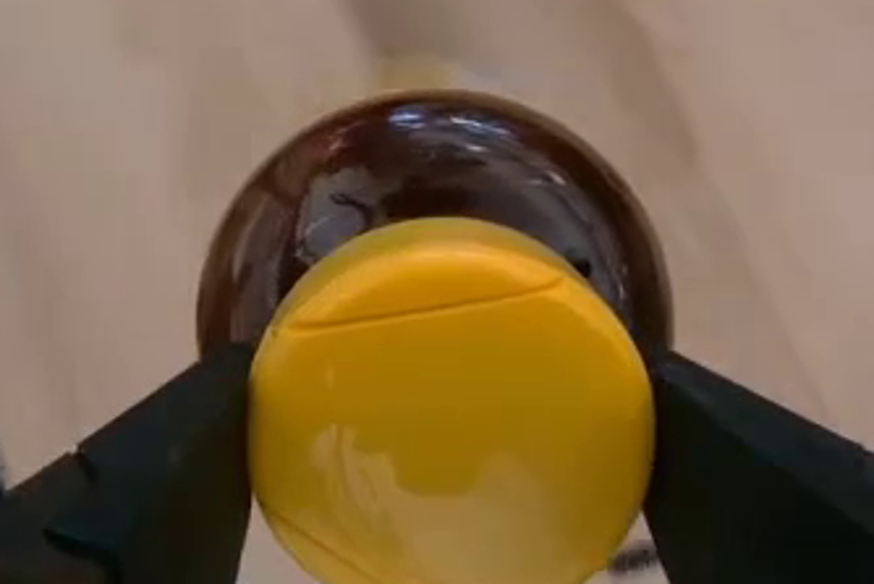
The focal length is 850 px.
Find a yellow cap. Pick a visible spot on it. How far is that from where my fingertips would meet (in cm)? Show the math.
Where the fingertips would meet: pixel (453, 375), depth ≈ 10.9 cm
Yellow cap: pixel (456, 412), depth ≈ 9.0 cm
Ahead = object depth − fingertip depth = 9.0 − 10.9 = -1.9 cm
Right of the fingertips ≈ -0.1 cm
Down from the fingertips ≈ 0.1 cm
Straight-line distance = √(ahead² + right² + down²) = √((-1.9)² + (-0.1)² + 0.1²) = 1.9 cm
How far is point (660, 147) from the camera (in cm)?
38.4
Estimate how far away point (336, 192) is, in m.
0.122
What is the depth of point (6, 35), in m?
0.316
